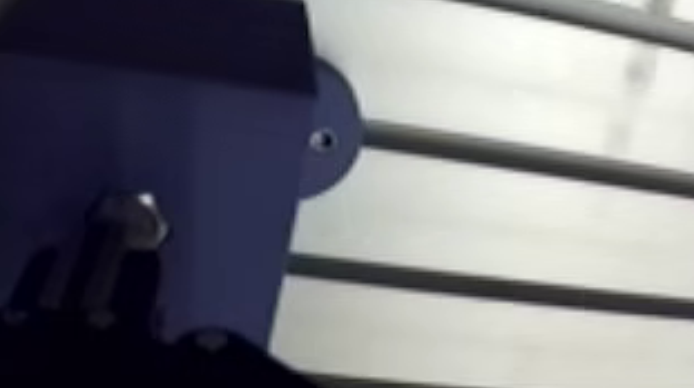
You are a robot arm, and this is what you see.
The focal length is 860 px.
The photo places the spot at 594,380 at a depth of 317 mm.
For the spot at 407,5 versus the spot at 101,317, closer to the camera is the spot at 101,317.
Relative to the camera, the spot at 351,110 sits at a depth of 245 mm.
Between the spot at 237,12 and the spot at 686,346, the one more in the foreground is the spot at 237,12.
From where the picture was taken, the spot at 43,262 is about 160 mm away.
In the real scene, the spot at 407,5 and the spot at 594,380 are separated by 168 mm, point to point.
